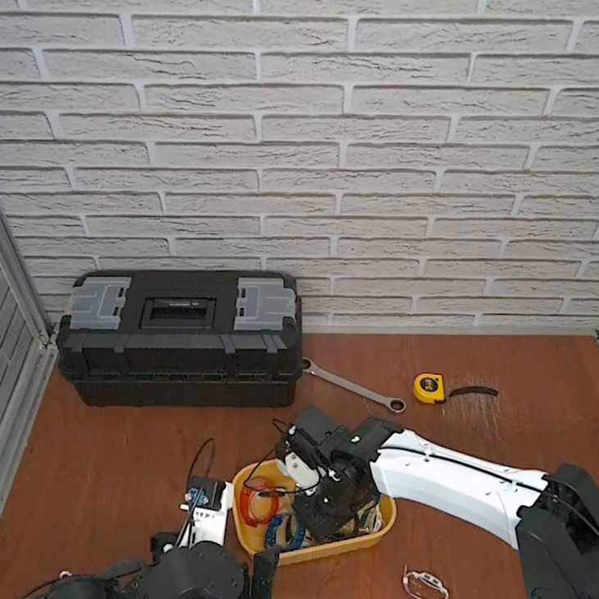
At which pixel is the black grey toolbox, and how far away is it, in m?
(191, 338), 0.976 m
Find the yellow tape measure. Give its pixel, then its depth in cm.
(428, 387), 110.9 cm
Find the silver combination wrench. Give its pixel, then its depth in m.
(397, 405), 1.110 m
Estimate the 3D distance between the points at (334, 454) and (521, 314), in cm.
75.2
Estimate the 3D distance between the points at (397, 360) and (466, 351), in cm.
14.5
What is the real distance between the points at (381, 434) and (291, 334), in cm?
37.3
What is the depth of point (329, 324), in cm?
127.0
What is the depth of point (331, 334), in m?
1.251
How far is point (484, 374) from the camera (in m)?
1.169
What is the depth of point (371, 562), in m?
0.923
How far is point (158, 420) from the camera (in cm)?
109.9
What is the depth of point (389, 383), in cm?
115.4
